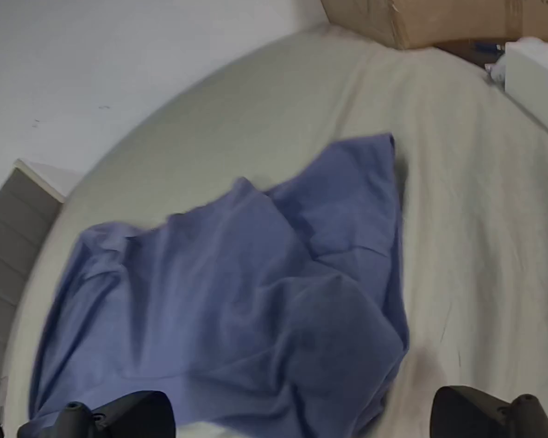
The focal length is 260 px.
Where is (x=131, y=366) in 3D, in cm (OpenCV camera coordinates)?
(-11.9, 11.1, 17.1)

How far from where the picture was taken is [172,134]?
58.1 centimetres

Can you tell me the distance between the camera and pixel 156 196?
39.5 cm

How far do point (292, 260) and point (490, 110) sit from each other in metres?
0.265

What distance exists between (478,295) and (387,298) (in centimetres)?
5.7

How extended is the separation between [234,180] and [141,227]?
16.4 cm

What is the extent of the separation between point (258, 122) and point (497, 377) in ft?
1.295

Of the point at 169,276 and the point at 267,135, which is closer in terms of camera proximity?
the point at 169,276

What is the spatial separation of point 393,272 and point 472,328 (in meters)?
0.059

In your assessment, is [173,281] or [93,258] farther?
[93,258]

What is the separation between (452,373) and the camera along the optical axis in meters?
0.101

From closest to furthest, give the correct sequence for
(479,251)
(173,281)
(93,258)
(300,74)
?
1. (479,251)
2. (173,281)
3. (93,258)
4. (300,74)

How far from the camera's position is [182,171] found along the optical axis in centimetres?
39.9

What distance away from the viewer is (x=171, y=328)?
17.4 centimetres

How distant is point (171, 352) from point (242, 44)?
1.029 meters

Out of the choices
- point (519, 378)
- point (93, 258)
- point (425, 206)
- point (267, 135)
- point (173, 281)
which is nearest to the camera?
point (519, 378)

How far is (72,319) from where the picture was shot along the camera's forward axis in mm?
307

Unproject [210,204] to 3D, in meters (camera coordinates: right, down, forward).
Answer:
(-0.066, -0.016, 0.272)

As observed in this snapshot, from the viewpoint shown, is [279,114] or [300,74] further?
[300,74]

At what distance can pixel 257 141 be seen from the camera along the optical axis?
1.118ft

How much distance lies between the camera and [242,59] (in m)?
0.827

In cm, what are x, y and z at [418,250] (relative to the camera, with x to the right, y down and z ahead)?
(9.4, 1.8, 15.5)

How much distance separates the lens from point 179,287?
196 millimetres
